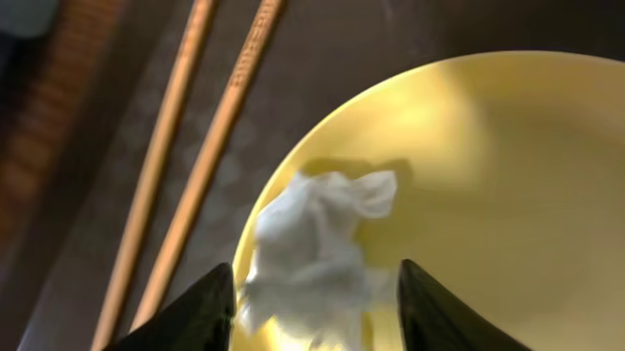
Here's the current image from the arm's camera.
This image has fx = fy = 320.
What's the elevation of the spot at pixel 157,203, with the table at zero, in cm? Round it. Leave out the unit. 0
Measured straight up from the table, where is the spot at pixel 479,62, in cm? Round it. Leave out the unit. 2
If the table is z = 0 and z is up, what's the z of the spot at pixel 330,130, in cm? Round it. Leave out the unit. 2
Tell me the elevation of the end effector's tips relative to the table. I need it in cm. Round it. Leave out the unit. 3
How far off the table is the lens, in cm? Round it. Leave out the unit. 13
